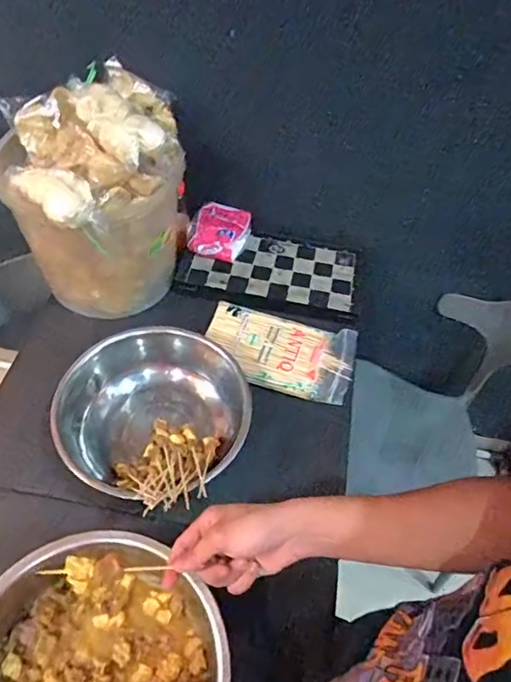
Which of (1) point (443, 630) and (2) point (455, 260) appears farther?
(2) point (455, 260)

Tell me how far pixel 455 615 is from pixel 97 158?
0.676 meters

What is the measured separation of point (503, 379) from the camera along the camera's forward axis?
1.209 metres

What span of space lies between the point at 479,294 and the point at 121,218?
2.459 feet

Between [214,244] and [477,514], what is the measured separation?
2.321 ft

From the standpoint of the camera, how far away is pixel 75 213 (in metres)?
0.686

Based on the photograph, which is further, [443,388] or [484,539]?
[443,388]

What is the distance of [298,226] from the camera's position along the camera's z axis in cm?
102.9

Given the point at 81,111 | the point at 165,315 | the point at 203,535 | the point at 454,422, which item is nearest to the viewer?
the point at 203,535

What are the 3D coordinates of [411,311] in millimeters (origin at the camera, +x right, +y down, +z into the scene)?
(352, -67, 1158)

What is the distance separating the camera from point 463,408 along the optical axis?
1.269 meters

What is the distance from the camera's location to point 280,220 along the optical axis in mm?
1043

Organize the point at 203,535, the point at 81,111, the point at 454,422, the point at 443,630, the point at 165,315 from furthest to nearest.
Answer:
the point at 454,422
the point at 165,315
the point at 81,111
the point at 203,535
the point at 443,630

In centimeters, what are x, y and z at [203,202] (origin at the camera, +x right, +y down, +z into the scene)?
(-10.5, -27.9, 102.8)

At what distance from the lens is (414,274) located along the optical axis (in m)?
1.071

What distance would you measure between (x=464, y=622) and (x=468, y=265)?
0.798 m

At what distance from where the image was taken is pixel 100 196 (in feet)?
2.361

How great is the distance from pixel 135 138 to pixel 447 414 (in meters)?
0.961

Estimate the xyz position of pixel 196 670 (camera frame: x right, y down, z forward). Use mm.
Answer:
(-70, 394, 610)

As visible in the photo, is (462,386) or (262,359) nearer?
(262,359)

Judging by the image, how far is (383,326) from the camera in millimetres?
1208

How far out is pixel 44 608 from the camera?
2.111ft

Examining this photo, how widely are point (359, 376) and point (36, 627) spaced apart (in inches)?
34.35
